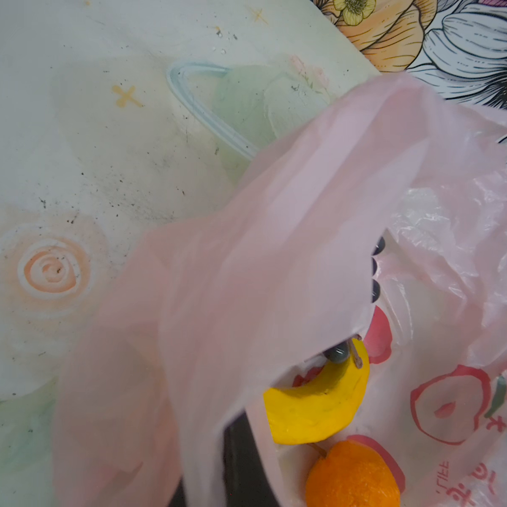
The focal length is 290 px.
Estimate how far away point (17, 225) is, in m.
0.160
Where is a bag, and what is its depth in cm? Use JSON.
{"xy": [492, 396], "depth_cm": 20.3}
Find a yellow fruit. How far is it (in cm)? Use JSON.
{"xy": [312, 410], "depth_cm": 17.6}
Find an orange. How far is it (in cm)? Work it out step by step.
Pixel: (351, 479)
Edge pixels: (309, 473), (391, 473)
Apparent size = 391 - 309 = 82 px
True size ≈ 4.8 cm
Distance = focal length · true size / apparent size = 290 · 4.8 / 82 = 17.0 cm
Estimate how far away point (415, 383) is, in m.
0.241
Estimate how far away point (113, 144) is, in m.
0.201
